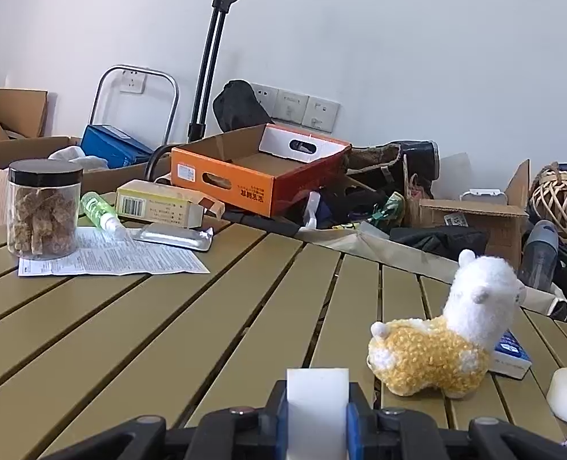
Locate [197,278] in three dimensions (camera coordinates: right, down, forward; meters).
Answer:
(-0.091, 0.050, 0.446)

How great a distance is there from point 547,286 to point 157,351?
2.313ft

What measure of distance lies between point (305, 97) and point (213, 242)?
28.74 inches

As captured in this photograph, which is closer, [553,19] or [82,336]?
[82,336]

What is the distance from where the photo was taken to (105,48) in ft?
4.060

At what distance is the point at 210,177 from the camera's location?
740 mm

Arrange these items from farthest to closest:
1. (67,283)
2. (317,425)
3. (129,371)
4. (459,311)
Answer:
(67,283) > (459,311) > (129,371) > (317,425)

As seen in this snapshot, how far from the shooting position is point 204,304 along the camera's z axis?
391 millimetres

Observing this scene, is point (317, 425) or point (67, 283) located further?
point (67, 283)

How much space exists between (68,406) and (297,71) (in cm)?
109.8

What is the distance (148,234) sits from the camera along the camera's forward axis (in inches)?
20.58

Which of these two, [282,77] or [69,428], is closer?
[69,428]

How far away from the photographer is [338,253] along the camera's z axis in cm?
64.6

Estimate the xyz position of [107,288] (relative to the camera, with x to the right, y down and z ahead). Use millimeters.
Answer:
(-169, 51, 381)

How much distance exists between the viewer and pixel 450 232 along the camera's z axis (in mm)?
665

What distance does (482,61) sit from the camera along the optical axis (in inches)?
40.71

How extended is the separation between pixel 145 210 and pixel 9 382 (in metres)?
0.374

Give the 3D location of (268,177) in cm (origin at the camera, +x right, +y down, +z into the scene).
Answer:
(-2.5, -8.4, 68.0)

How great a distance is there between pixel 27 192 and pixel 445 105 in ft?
3.401

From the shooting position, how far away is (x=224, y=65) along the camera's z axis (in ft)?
3.896

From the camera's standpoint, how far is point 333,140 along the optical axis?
0.958m

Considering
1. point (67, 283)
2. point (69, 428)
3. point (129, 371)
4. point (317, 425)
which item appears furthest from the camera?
point (67, 283)

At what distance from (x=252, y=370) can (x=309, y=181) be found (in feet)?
1.742
